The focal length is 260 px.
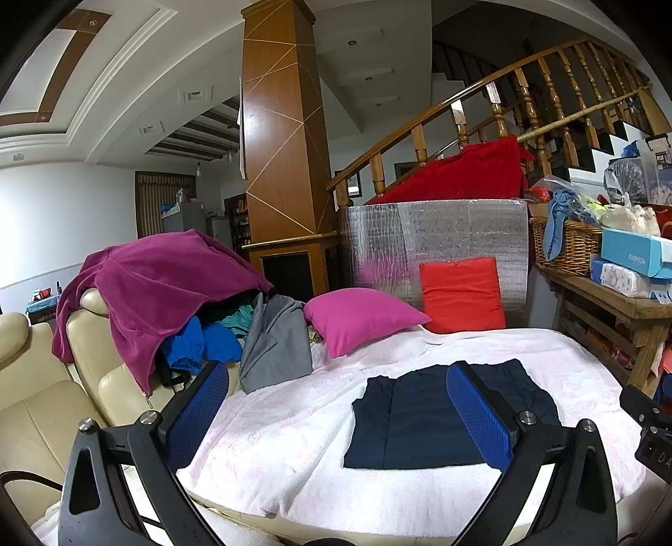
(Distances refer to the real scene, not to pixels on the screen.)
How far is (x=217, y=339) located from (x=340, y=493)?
59.1cm

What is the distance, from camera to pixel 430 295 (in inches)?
46.48

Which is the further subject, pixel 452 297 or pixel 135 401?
pixel 452 297

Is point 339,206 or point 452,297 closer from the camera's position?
point 452,297

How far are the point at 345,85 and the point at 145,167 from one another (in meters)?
3.678

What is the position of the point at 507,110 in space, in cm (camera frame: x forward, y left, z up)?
(180.4, -185.1, 192.4)

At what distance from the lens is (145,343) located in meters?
0.473

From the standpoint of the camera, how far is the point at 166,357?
54.2 cm

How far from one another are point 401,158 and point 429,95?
4.359ft

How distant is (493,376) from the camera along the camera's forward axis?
0.551 m

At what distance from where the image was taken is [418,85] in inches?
110.11

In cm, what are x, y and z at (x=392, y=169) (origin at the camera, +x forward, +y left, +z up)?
(418.0, -101.4, 212.6)

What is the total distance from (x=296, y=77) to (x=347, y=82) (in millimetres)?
2458

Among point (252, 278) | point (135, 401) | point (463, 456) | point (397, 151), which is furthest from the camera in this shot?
point (397, 151)

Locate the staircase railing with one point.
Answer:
(482,97)

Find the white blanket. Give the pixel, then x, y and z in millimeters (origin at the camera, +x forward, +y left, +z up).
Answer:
(293,440), at (536, 101, -366)

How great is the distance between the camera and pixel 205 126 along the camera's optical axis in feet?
9.936

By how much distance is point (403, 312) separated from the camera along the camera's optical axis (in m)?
0.909

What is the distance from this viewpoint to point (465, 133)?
1.089 m
